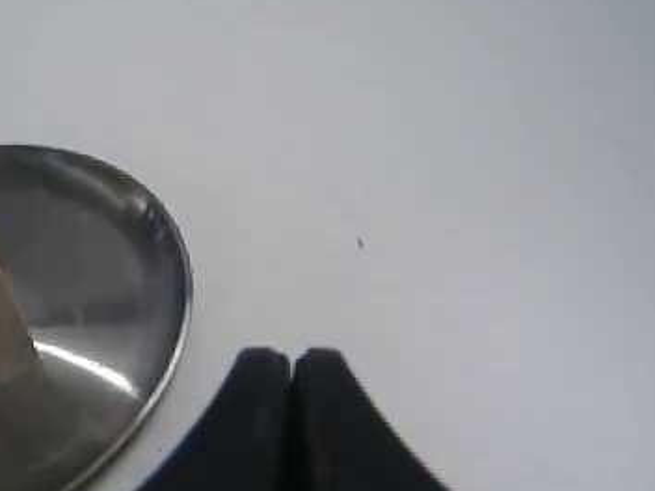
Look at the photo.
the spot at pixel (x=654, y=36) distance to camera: 65.7 cm.
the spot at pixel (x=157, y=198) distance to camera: 56.9 cm.
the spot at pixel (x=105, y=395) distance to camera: 48.0 cm.
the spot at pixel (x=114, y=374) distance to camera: 48.8 cm.
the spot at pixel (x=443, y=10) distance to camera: 68.5 cm.
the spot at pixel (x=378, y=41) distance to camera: 66.4 cm.
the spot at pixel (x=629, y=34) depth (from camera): 65.9 cm.
